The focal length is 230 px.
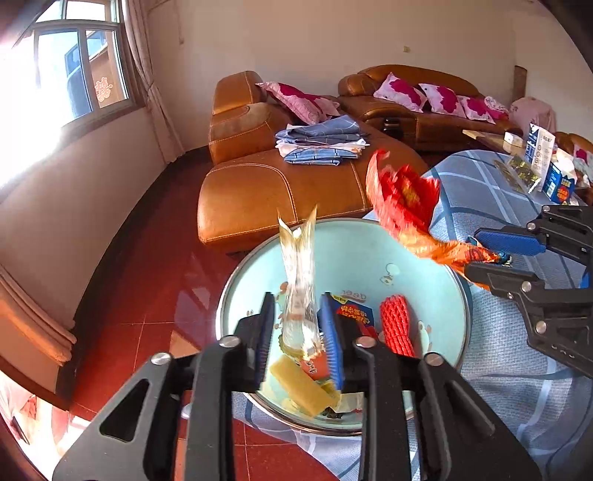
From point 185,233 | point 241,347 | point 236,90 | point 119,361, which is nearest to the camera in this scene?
point 241,347

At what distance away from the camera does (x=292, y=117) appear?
1.250 m

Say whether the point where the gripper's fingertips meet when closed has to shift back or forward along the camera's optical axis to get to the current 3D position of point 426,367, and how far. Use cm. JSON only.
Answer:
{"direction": "back", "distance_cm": 7.0}

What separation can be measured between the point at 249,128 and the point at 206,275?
29.46 inches

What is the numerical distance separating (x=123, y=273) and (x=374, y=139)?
160.1 centimetres

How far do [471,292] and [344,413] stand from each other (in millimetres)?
187

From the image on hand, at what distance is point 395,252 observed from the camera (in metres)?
0.243

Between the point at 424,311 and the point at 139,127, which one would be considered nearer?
the point at 424,311

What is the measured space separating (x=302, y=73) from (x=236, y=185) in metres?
1.968

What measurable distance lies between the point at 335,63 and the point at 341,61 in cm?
6.3

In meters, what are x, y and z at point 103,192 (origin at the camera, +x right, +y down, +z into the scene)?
(-1.350, -0.356, 1.141)

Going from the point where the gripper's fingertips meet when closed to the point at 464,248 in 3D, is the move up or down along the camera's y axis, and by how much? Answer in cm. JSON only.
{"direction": "up", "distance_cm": 3.1}

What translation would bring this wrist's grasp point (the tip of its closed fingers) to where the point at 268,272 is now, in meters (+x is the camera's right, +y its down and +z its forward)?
(-0.031, -0.003, 0.117)

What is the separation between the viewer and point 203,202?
2.661ft

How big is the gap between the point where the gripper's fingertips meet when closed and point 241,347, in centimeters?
5.8

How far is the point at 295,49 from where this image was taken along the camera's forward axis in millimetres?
1750

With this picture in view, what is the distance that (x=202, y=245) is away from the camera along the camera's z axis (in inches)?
47.83

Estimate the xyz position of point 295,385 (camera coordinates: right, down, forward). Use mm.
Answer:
(-2, 161, 222)

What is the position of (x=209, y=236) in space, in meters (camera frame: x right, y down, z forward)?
(-0.310, -0.023, 0.773)

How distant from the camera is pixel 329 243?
26.7 centimetres

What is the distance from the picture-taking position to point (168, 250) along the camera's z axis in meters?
1.226

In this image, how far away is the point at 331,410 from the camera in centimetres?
20.1

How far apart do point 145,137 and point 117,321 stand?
1707mm

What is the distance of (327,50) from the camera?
5.823 ft

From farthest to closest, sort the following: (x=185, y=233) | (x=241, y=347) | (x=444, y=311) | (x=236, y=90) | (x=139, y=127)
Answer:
(x=139, y=127) > (x=185, y=233) > (x=236, y=90) > (x=444, y=311) > (x=241, y=347)

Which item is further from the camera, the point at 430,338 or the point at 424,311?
the point at 424,311

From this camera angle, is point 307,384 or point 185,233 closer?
point 307,384
